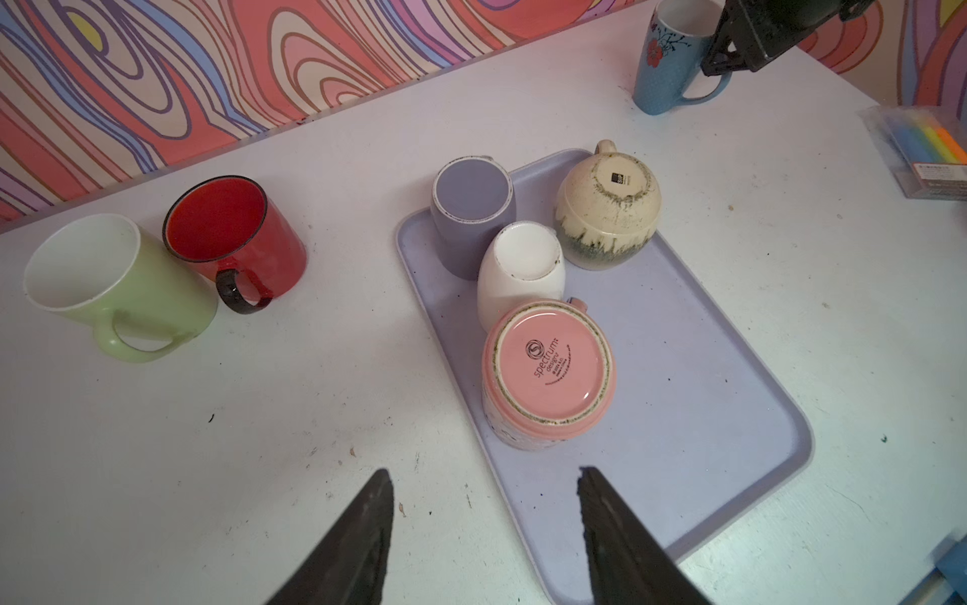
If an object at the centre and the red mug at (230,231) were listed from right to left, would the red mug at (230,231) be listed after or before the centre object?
after
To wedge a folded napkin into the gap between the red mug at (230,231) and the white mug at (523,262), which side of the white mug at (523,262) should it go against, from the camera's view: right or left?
left
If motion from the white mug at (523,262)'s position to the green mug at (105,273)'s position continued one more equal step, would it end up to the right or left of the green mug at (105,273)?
left
